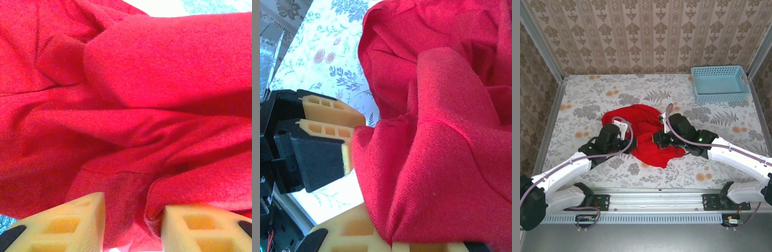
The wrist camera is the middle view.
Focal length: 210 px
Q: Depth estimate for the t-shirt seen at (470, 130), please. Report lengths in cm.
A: 8.2 cm.
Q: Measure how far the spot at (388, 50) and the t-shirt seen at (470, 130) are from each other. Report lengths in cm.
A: 29.1 cm.
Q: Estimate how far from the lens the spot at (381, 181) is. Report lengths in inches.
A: 3.4 in.
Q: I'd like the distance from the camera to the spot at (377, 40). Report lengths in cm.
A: 36.2 cm.
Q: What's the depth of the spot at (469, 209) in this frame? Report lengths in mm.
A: 73 mm.
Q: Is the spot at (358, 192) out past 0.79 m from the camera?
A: No.
